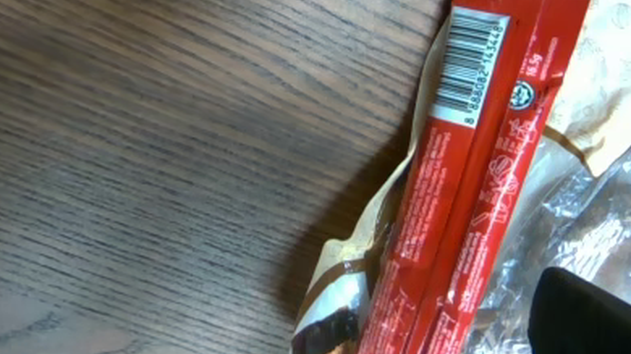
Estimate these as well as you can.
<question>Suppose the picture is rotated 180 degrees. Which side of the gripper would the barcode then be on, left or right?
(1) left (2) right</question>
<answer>1</answer>
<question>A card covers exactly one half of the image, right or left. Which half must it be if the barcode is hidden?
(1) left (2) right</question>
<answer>2</answer>
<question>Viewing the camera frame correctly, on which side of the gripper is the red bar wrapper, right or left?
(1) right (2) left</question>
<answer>1</answer>
